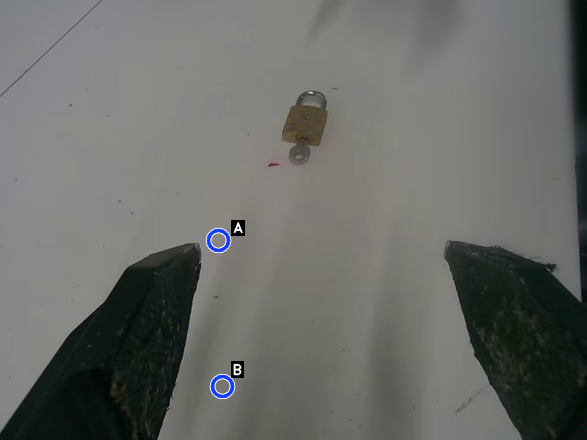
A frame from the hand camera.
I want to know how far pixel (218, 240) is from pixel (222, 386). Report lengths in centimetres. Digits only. 7.1
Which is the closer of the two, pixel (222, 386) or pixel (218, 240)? pixel (222, 386)
